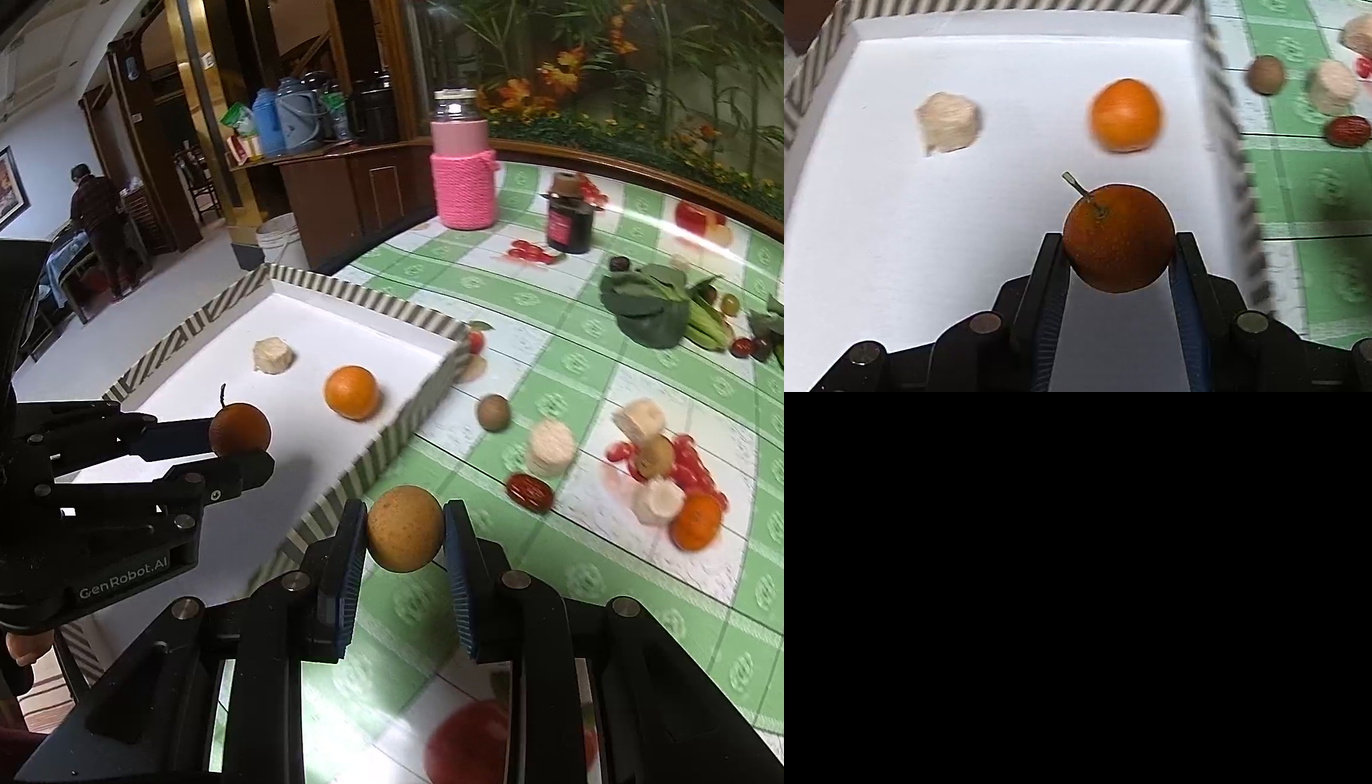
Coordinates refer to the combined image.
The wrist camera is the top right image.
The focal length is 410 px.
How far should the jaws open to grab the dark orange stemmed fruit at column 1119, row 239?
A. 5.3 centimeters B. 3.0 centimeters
B. 3.0 centimeters
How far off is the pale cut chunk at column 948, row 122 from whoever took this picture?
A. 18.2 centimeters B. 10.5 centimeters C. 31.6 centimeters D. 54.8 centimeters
A. 18.2 centimeters
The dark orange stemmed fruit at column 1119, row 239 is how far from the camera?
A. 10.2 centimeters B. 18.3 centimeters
A. 10.2 centimeters
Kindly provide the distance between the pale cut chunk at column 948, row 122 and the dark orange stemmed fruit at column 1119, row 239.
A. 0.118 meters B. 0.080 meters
A. 0.118 meters
